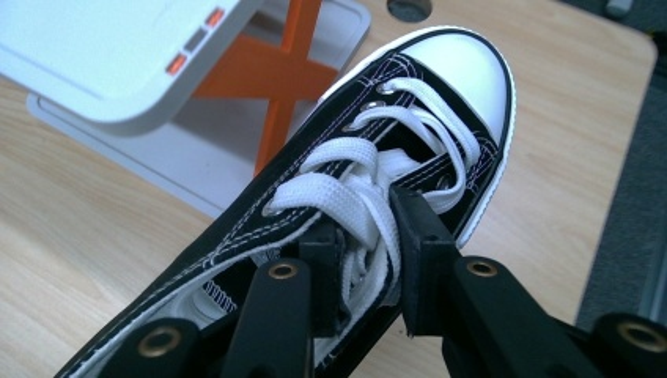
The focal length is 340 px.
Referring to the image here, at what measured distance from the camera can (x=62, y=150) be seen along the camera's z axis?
310 millimetres

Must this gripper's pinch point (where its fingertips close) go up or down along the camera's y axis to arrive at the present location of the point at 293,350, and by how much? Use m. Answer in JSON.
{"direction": "down", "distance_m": 0.017}

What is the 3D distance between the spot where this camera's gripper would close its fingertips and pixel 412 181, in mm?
29

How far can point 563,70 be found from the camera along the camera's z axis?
0.34 meters

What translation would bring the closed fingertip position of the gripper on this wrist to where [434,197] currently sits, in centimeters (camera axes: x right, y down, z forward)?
(3.0, -0.3, 1.7)

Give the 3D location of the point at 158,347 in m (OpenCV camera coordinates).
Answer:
(-0.028, 0.026, 0.055)

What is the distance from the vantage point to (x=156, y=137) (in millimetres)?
306

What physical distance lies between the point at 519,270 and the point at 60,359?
1.198 ft

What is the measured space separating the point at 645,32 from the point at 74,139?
5.822 ft

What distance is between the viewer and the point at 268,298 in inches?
2.44

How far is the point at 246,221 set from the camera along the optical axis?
93 millimetres

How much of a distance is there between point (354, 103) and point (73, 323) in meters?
0.28

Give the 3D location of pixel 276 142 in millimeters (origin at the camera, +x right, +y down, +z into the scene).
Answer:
(-42, -34, 254)

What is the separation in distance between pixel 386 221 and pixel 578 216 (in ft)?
0.92

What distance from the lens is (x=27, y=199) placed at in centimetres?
29.6

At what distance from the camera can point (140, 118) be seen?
129mm

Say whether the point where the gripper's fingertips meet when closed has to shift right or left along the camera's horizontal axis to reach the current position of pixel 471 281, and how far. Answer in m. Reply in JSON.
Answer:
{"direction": "right", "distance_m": 0.017}

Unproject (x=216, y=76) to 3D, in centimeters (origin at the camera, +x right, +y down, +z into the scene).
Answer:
(-5.7, -5.5, 16.8)

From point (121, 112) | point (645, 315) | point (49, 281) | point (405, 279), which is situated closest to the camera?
point (405, 279)

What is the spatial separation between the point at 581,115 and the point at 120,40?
1.222ft

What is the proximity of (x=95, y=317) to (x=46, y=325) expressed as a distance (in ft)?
0.12

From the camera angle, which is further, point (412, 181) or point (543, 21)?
point (543, 21)

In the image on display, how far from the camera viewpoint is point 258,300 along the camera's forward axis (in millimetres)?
61

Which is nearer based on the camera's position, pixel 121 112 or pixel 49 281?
pixel 121 112

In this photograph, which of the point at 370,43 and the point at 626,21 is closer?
the point at 370,43

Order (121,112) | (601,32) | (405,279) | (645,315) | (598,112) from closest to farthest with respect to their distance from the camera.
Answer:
(405,279) < (121,112) < (598,112) < (601,32) < (645,315)

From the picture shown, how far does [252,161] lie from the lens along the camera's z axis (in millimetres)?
298
